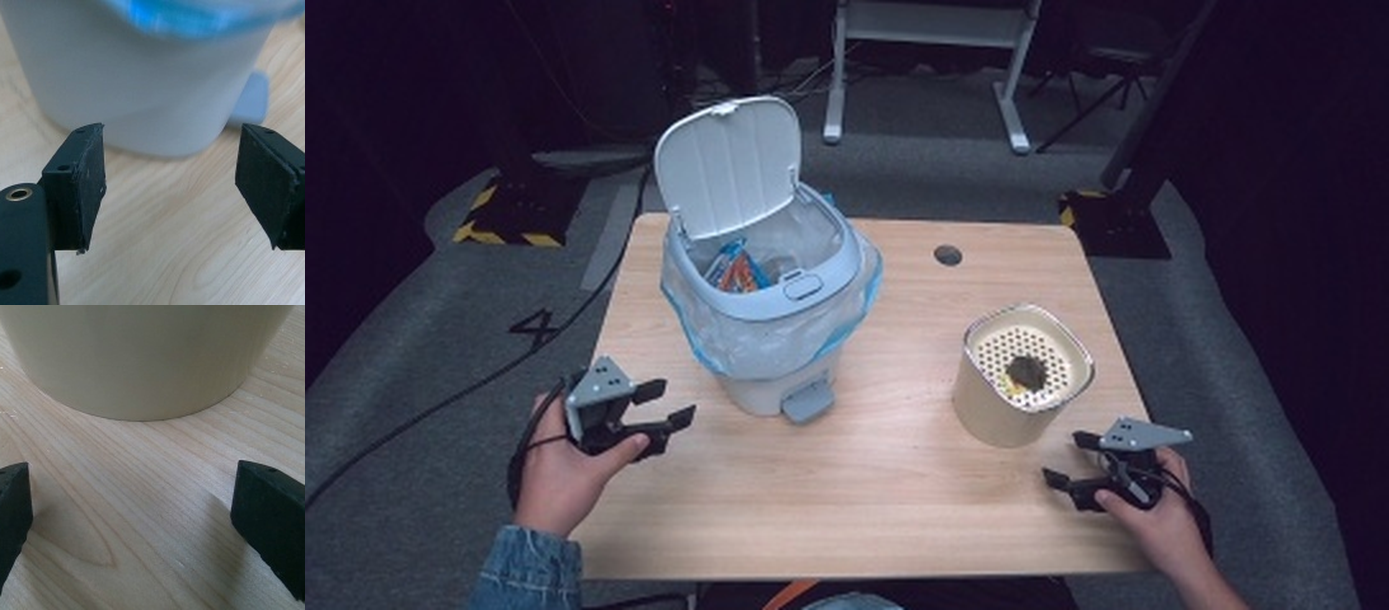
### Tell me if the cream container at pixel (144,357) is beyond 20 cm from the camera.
no

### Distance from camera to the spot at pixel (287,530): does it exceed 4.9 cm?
yes

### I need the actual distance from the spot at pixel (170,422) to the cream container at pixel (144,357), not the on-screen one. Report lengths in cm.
4.0 cm

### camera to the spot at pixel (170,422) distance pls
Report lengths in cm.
12.8 cm

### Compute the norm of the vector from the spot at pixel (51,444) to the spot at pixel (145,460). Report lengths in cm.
4.1 cm

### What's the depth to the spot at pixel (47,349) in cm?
9.8 cm

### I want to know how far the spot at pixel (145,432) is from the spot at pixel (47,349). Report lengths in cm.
5.3 cm

